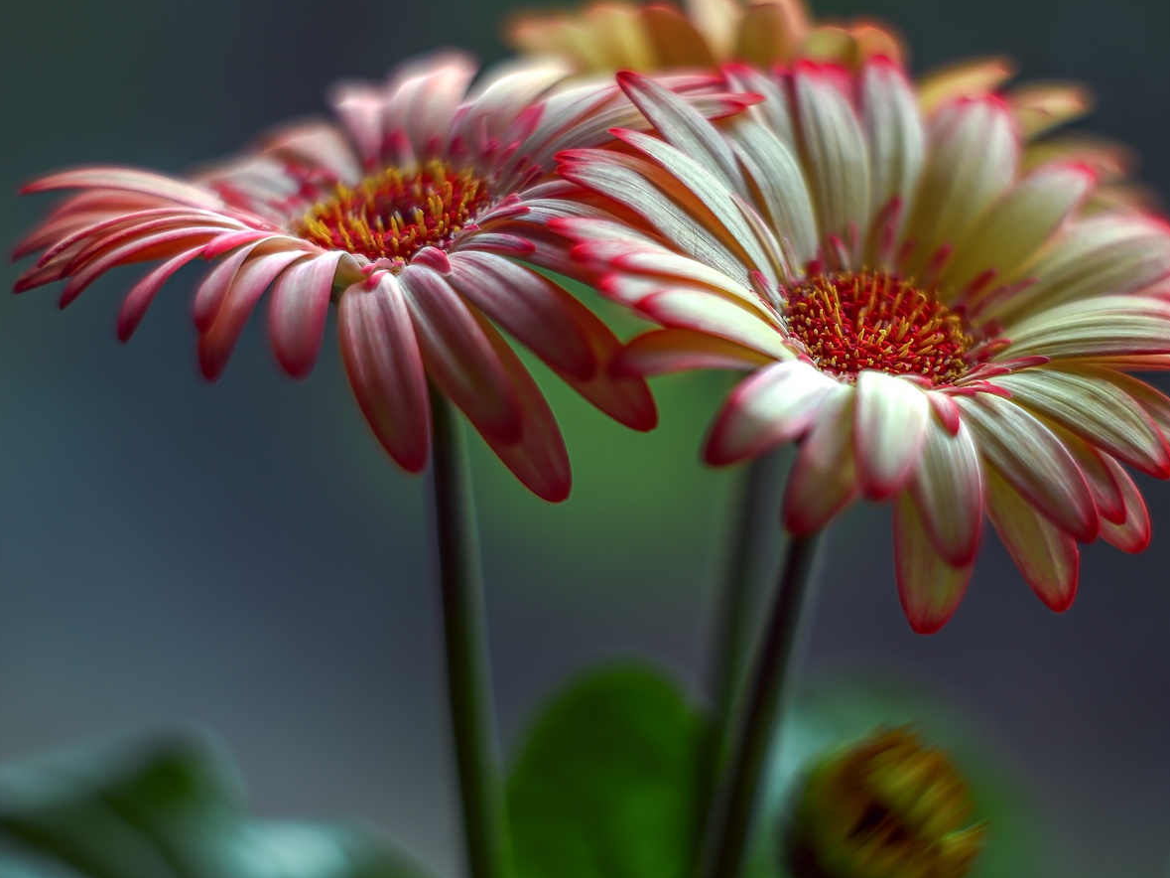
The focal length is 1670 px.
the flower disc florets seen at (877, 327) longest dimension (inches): 0.9
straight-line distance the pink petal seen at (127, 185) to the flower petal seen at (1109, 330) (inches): 4.2
